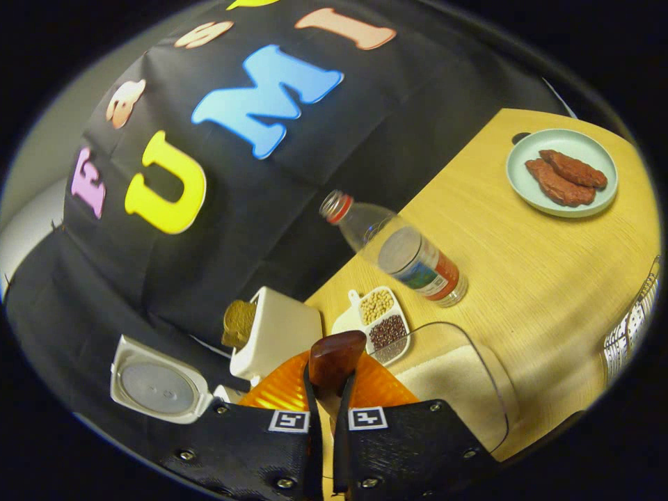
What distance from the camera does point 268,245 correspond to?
24.76 inches

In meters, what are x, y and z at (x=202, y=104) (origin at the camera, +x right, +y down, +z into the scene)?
(-0.362, -0.470, 0.411)

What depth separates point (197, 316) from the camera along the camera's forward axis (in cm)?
72.5

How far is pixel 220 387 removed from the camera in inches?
13.40

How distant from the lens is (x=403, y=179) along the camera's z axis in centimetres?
54.2

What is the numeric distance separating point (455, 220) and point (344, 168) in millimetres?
311

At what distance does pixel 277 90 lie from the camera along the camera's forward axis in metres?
0.419

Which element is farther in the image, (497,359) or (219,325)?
(219,325)

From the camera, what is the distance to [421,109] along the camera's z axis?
0.435 meters

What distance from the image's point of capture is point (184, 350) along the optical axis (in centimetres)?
66.5

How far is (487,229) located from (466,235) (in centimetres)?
4.0

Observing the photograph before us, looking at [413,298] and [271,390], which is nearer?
[271,390]

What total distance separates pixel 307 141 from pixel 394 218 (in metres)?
0.403

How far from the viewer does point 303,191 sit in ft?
1.830

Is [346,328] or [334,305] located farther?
[334,305]

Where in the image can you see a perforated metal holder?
(632, 327)

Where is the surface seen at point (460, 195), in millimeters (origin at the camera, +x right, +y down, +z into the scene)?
(244, -122, 371)

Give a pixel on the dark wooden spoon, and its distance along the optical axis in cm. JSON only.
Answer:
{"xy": [335, 355], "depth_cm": 8.9}

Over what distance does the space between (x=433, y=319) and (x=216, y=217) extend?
23.74 inches

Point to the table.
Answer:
[541, 278]

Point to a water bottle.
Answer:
(412,253)
